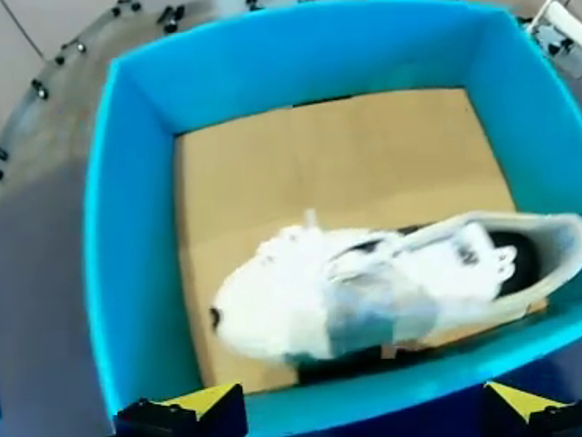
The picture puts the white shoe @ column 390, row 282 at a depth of 19.3cm.
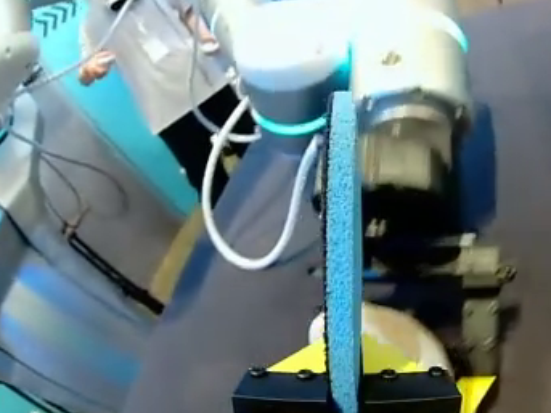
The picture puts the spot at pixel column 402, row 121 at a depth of 18.9cm.
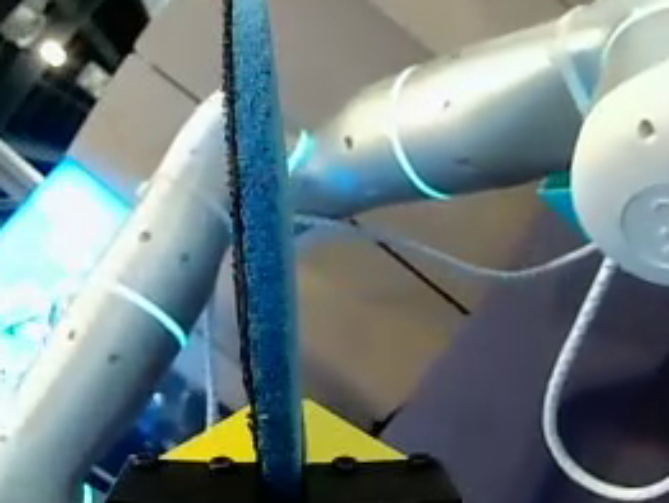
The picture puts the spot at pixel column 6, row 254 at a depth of 157.9cm.
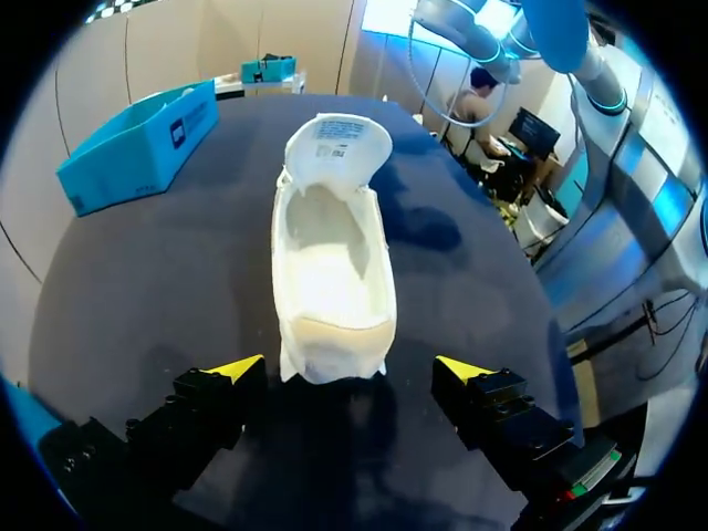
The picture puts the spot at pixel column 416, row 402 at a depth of 19.3cm.
